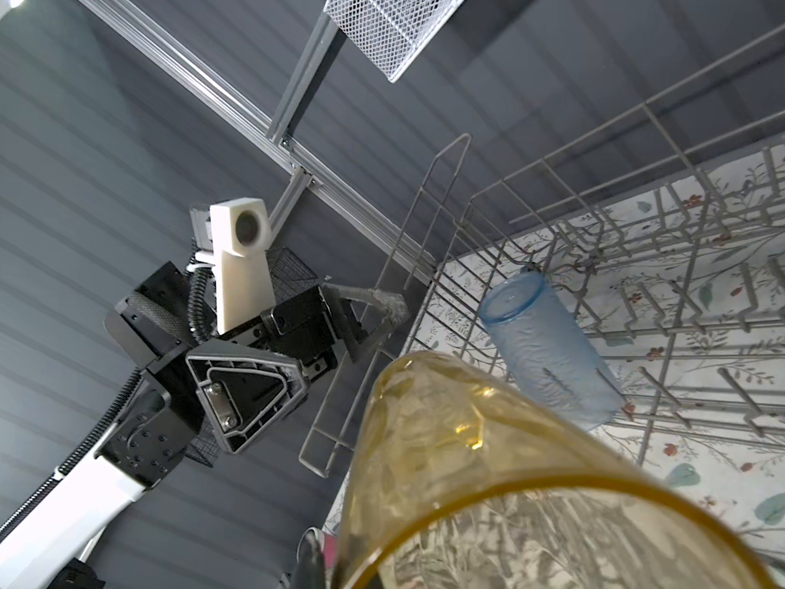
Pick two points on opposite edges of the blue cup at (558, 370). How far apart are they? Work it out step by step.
True size ≈ 15.5 cm
Endpoints: (501, 283), (595, 426)
Size in pixels = √((595 - 501)² + (426 - 283)²) = 171 px
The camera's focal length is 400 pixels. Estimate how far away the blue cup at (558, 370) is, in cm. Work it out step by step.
Distance = focal length × true size / size in pixels = 400 × 15.5 / 171 = 36.3 cm
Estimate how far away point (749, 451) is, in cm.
31.4
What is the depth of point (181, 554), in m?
0.75
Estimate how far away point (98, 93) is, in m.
0.74
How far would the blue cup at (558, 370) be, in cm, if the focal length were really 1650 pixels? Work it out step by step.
Distance = focal length × true size / size in pixels = 1650 × 15.5 / 171 = 149.6 cm
